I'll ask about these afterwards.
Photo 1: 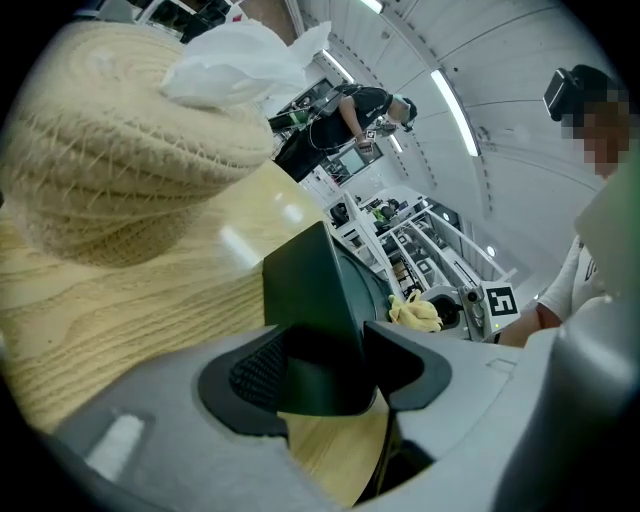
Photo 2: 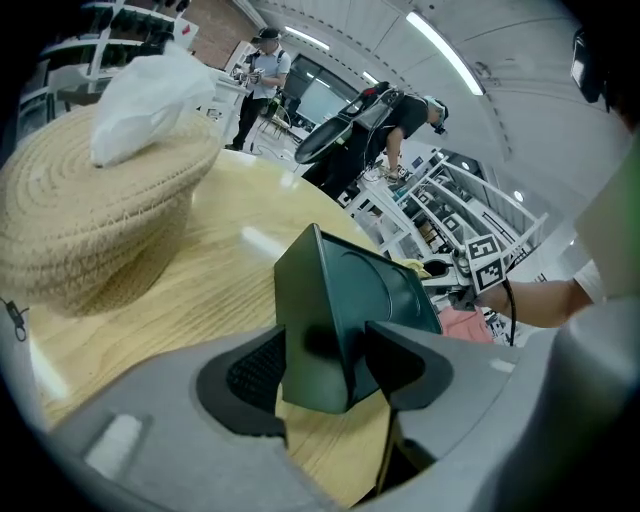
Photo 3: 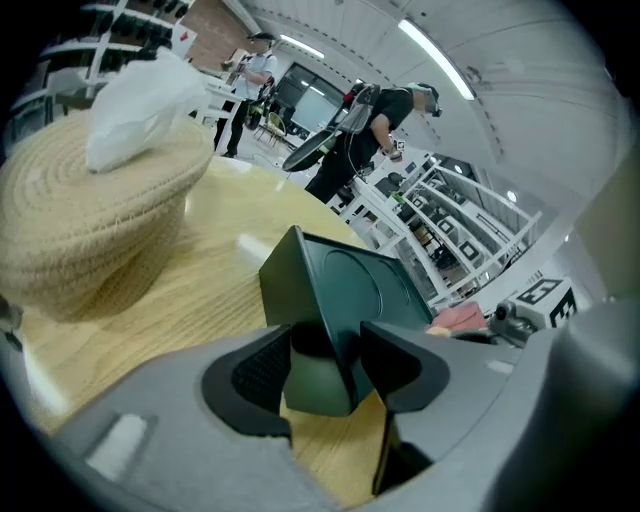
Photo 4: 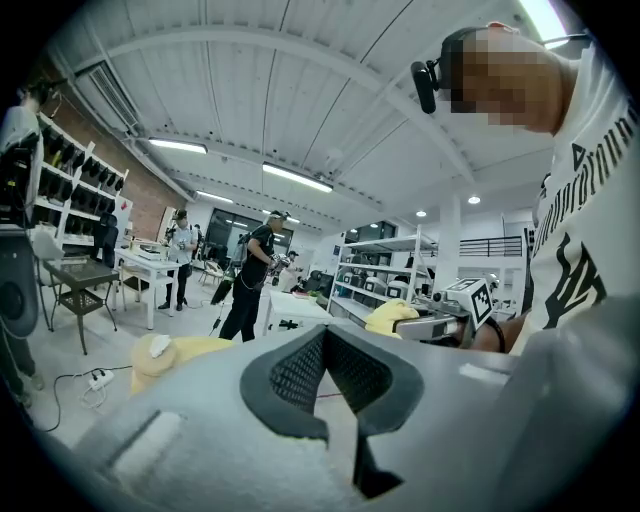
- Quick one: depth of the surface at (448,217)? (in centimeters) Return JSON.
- {"result_cm": 177.6}
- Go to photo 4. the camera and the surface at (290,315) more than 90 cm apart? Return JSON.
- {"result": true}
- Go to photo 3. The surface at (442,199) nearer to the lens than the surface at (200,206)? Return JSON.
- {"result": false}
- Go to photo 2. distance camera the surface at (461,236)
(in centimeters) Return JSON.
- {"result_cm": 157.4}
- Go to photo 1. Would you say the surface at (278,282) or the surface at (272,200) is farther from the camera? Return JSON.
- {"result": "surface at (272,200)"}
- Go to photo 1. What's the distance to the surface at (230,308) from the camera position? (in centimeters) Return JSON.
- {"result_cm": 10.9}
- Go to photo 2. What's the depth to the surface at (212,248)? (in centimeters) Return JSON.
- {"result_cm": 14.1}
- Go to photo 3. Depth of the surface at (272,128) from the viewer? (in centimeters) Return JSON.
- {"result_cm": 271.3}
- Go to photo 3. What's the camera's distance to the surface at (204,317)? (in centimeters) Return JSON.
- {"result_cm": 10.7}
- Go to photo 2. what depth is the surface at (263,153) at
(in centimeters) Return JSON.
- {"result_cm": 218.5}
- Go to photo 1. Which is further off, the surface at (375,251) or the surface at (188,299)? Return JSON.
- {"result": "surface at (375,251)"}
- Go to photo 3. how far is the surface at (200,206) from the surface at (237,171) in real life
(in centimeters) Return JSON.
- {"result_cm": 14.8}
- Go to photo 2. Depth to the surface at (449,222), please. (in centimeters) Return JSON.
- {"result_cm": 169.2}
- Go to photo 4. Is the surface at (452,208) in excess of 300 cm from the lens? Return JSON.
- {"result": false}
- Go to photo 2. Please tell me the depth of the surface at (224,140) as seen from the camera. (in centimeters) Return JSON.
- {"result_cm": 139.0}
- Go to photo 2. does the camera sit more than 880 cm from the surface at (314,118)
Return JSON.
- {"result": false}
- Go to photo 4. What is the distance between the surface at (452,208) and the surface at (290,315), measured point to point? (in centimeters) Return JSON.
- {"result_cm": 254.0}
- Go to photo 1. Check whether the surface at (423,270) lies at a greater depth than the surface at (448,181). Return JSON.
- {"result": false}
